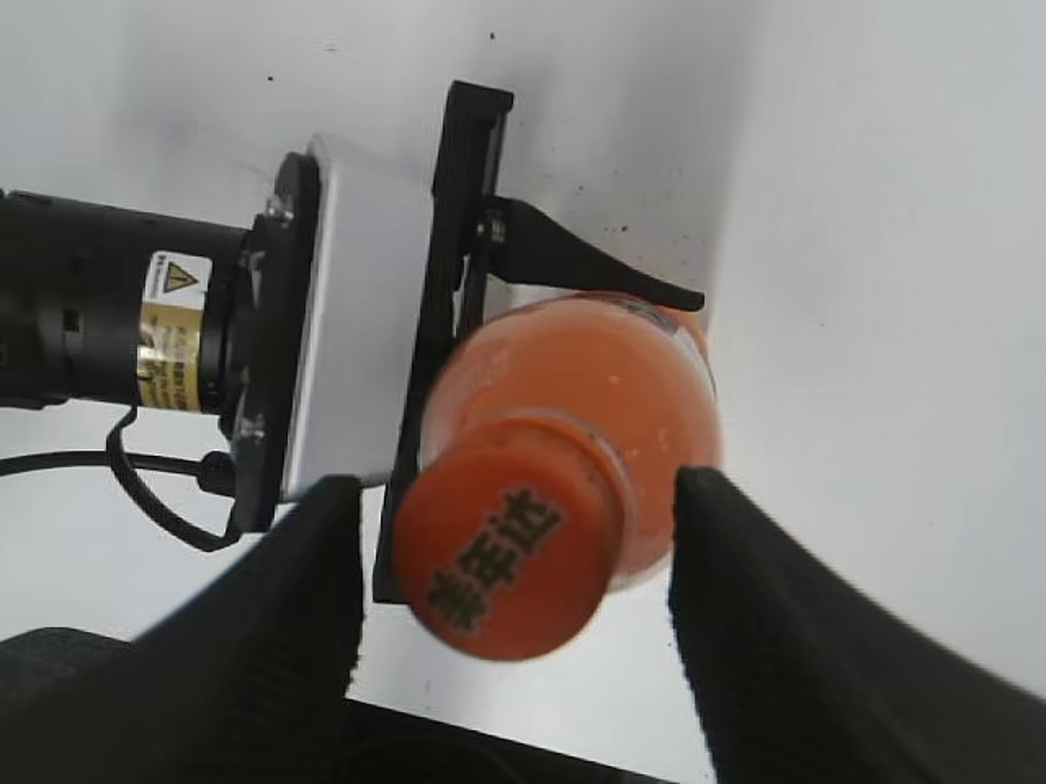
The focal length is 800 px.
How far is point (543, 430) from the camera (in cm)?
11.0
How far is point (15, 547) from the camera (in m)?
0.385
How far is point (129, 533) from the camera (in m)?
0.377
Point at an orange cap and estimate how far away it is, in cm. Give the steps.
Position in the image: (507, 534)
Edge pixels: (426, 625), (602, 450)
Size in the image = sqrt((602 - 426)**2 + (625 - 450)**2) = 248 px
Physical size ~ 3.3 cm
Distance from the camera = focal length * physical size / size in the image = 800 * 3.3 / 248 = 10.6 cm
